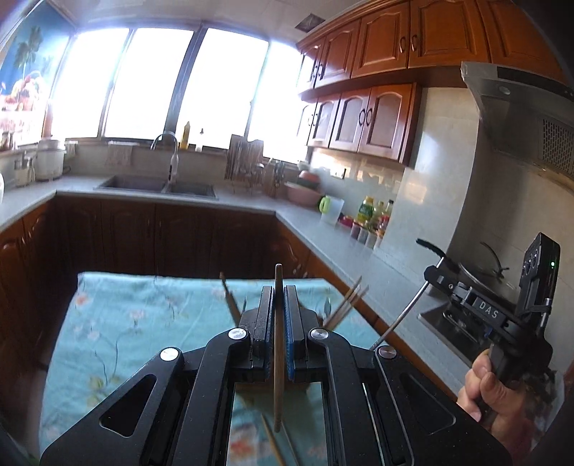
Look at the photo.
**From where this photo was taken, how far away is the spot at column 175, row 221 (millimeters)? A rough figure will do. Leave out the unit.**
1155

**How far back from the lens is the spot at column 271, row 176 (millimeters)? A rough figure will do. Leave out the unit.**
1664

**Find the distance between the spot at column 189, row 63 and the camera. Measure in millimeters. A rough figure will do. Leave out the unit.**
1340

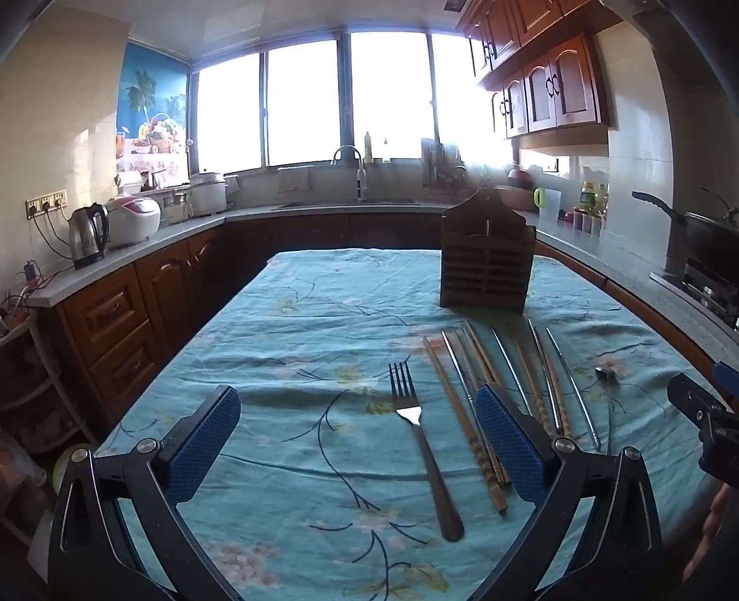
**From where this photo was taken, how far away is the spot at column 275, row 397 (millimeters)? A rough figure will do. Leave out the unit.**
254

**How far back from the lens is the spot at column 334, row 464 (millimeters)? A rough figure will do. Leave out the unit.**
187

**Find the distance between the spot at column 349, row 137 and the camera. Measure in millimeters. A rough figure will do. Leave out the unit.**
1834

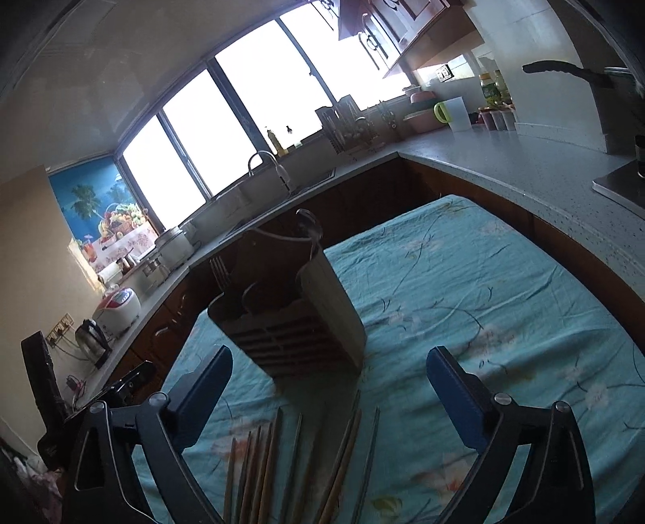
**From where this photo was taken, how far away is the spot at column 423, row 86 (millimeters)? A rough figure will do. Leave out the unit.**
1318

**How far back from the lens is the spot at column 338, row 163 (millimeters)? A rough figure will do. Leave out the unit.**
1532

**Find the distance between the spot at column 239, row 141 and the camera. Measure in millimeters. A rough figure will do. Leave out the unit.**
1696

